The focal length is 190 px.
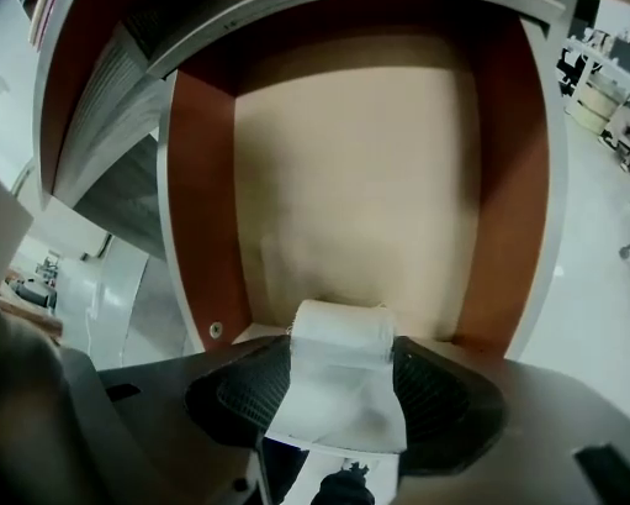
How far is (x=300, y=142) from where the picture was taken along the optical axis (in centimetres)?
10.3

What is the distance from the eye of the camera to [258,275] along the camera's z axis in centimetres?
14.2

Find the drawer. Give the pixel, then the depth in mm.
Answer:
(360, 173), 99 mm

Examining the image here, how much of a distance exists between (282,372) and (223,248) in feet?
0.282

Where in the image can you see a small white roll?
(339, 345)

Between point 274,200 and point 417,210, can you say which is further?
point 274,200

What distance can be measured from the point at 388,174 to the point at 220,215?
0.357ft

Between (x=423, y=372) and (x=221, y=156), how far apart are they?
0.521ft

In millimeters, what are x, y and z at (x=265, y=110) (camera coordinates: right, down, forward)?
(-35, -91, 103)

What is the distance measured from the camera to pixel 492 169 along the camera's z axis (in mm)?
67

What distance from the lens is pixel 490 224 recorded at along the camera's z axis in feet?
0.244

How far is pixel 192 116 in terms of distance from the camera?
83 millimetres

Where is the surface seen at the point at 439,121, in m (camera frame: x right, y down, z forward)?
(0.067, -0.074, 0.075)

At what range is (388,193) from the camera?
97 millimetres

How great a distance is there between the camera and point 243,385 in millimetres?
61

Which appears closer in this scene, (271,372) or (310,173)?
(271,372)

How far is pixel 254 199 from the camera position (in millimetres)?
124

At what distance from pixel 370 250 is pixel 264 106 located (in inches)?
4.58
